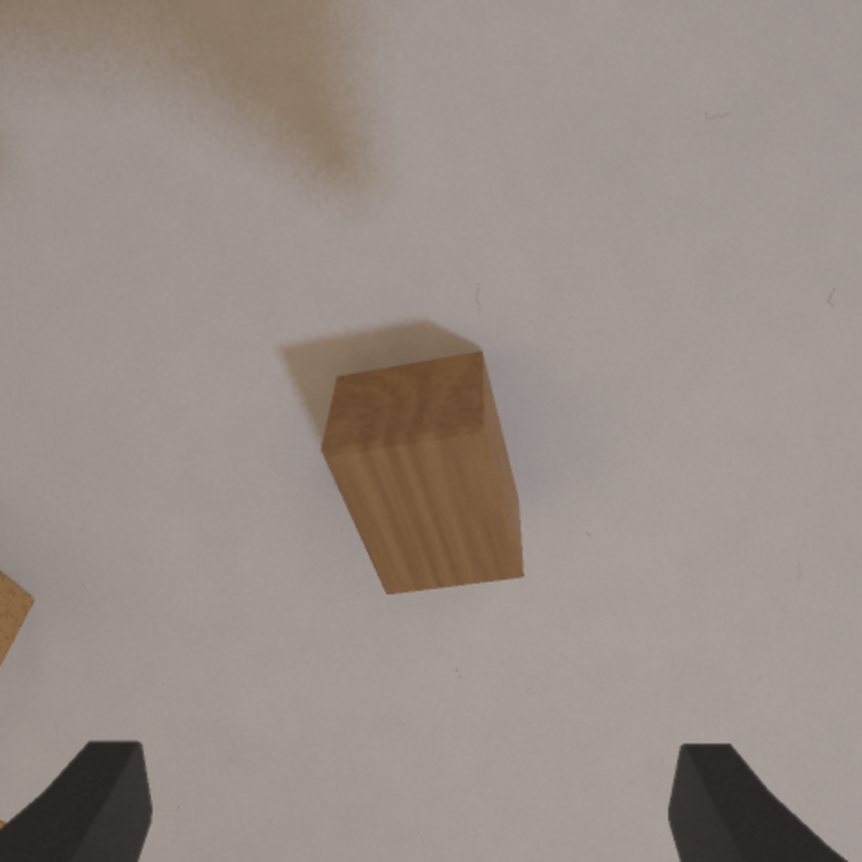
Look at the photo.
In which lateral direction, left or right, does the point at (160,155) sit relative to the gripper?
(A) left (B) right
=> A
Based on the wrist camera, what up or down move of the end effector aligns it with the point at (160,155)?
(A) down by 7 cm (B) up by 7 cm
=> B
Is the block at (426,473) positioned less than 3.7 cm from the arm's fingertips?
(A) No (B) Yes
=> A
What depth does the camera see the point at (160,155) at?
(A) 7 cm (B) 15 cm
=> B
